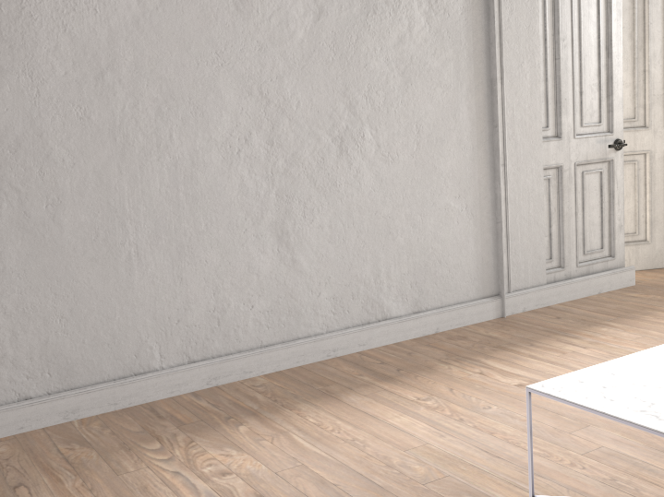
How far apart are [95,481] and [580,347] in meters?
2.57

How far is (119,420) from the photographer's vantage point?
12.2ft

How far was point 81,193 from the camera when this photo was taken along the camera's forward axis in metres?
3.71

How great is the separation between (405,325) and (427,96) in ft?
4.30

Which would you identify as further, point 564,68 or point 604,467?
point 564,68

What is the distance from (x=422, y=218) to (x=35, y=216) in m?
2.13

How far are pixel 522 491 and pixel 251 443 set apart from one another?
3.71ft

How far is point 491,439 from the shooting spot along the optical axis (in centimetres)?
321

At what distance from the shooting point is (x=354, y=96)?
4400 mm

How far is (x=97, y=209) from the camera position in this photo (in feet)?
12.3

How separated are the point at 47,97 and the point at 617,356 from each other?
9.84 feet

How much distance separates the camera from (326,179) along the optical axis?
4.36 metres

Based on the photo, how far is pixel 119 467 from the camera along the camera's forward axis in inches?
126

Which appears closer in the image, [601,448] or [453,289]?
[601,448]

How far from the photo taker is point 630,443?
3.07 metres

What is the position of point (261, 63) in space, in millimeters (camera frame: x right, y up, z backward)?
(-350, 928, -4101)

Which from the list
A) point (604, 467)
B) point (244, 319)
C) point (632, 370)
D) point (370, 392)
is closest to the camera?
point (632, 370)

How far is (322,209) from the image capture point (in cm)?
437

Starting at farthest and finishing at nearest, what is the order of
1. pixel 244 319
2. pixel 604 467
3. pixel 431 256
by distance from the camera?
pixel 431 256
pixel 244 319
pixel 604 467

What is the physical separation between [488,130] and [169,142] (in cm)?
200

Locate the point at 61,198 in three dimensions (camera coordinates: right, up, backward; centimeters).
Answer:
(-121, 22, -367)

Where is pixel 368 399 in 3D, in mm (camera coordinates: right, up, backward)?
(166, -696, -3761)

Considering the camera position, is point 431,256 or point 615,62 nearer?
point 431,256
